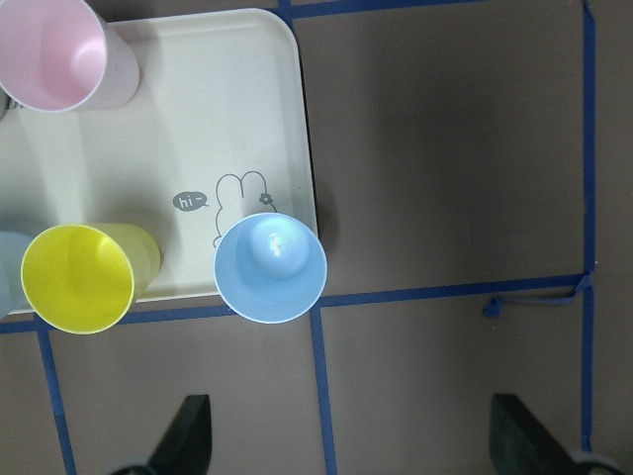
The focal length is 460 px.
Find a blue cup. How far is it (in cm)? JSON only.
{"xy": [269, 268], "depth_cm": 37.0}
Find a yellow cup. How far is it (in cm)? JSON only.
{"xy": [77, 278], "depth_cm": 34.8}
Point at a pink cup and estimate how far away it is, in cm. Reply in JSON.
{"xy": [51, 51], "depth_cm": 31.6}
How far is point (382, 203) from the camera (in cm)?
37.5
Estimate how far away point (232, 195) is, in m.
0.372
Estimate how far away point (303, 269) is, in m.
0.366
